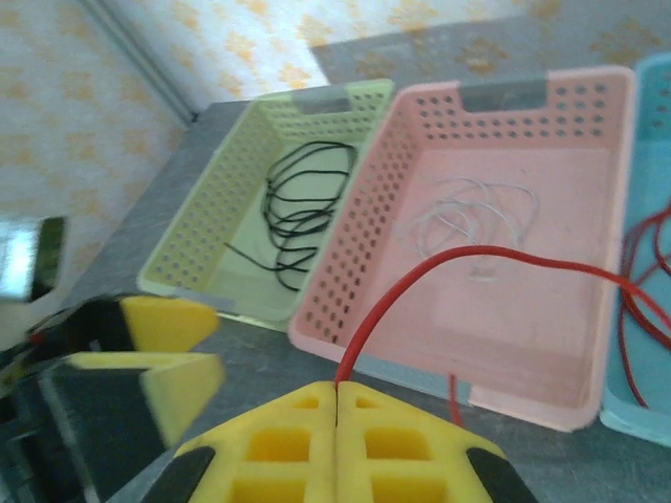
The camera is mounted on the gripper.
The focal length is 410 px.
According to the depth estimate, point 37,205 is 63 centimetres from the camera.
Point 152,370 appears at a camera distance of 17 centimetres.
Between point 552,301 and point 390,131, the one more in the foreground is point 552,301.
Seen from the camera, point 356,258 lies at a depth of 39 centimetres.
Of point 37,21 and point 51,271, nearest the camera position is point 51,271.
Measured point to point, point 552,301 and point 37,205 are 72 centimetres apart.
